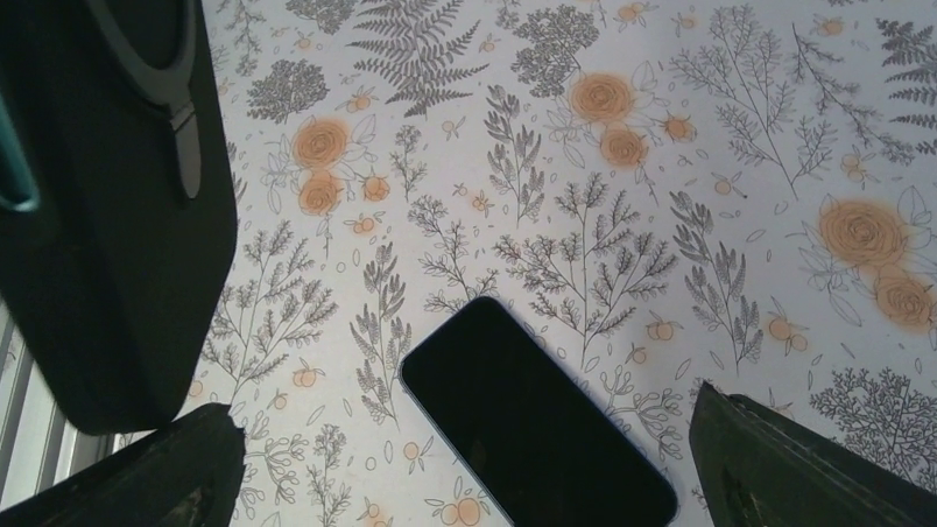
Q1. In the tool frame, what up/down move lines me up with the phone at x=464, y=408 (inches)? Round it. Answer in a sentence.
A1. The gripper should go 5 inches down.

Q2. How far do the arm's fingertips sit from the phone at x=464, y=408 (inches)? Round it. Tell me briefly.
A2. Looks like 7 inches.

